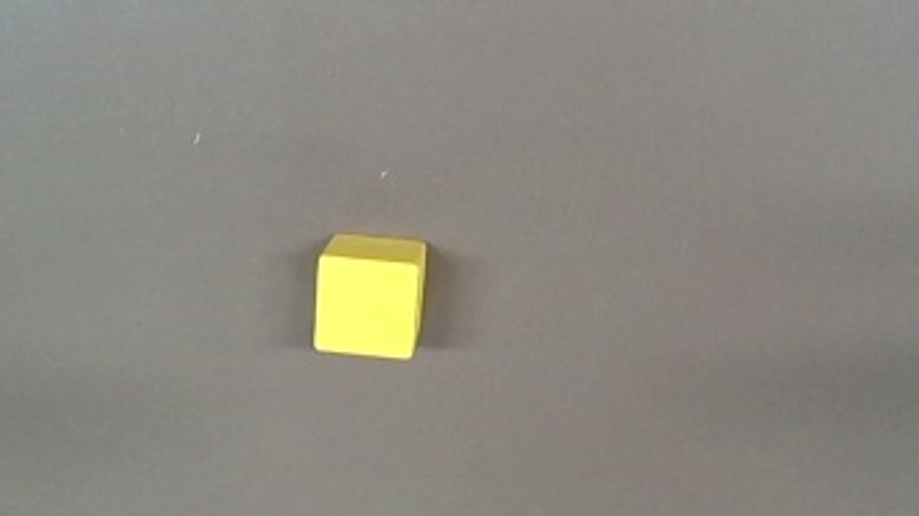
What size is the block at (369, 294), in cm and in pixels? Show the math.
True size ~ 6.4 cm
Endpoints: (364, 357), (375, 234)
Size in pixels = sqrt((375 - 364)**2 + (357 - 234)**2) = 123 px
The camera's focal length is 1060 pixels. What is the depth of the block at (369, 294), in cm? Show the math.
Distance from the camera = focal length * true size / size in pixels = 1060 * 6.4 / 123 = 55.2 cm
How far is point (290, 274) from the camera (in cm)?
56.9
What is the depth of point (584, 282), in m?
0.569
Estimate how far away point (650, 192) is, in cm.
55.7
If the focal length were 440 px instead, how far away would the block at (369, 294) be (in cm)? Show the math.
Distance from the camera = focal length * true size / size in pixels = 440 * 6.4 / 123 = 22.9 cm
